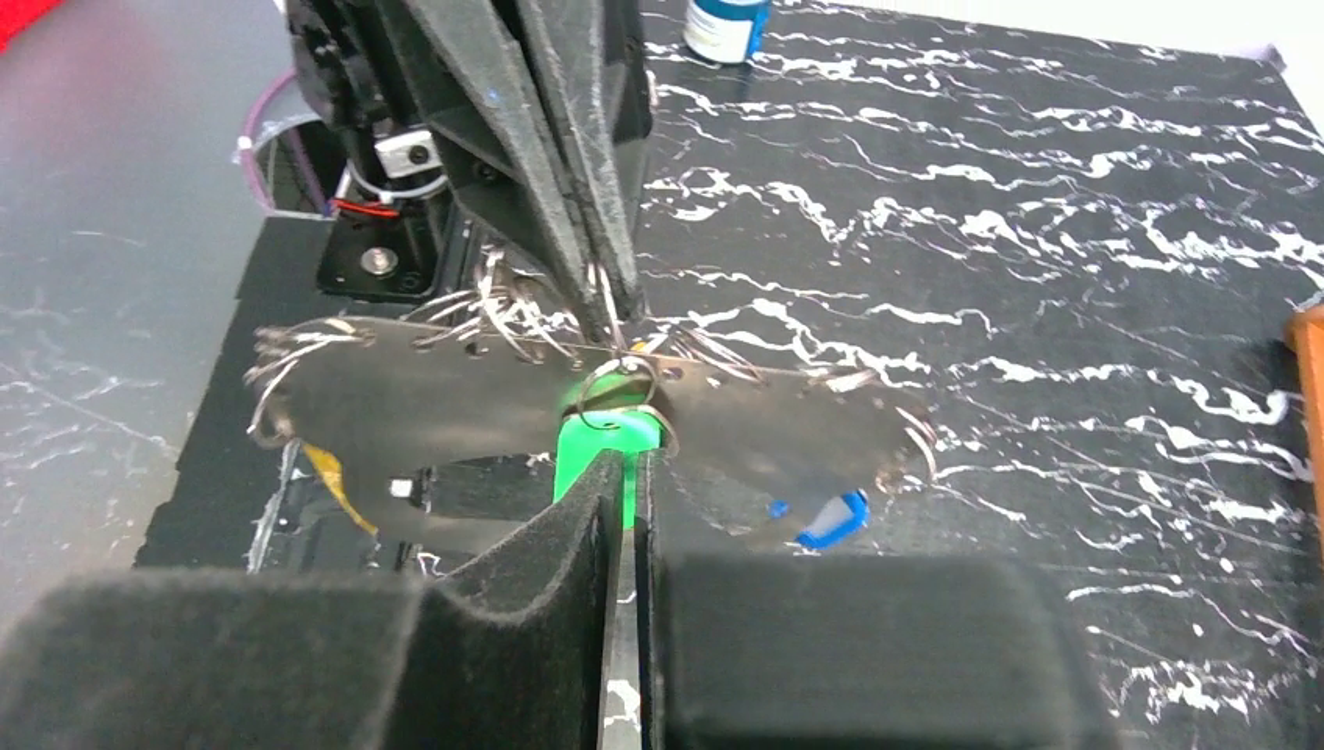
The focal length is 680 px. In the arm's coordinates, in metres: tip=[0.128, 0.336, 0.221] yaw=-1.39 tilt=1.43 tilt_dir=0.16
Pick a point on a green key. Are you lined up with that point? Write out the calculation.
Green key: at (601, 442)
Going straight down, the gripper lands at: (627, 462)
Gap right in the image ≈ -0.006 m
Gap up in the image ≈ 0.000 m
Image right, in the arm's axes = (cos(yaw), sin(yaw)) = (cos(-1.39), sin(-1.39)) = (0.180, -0.984)
Image up, in the arm's axes = (-sin(yaw), cos(yaw)) = (0.984, 0.180)
Move = gap right * image right + gap up * image up = -0.006 * (0.180, -0.984) + 0.000 * (0.984, 0.180) = (-0.001, 0.006) m
Goal = tip + move = (0.128, 0.336) + (-0.001, 0.006) = (0.127, 0.342) m
Length of the move = sqrt((-0.001)^2 + 0.006^2) = 0.006 m
Lined up (within 0.02 m)? 0.006 < 0.02, so yes
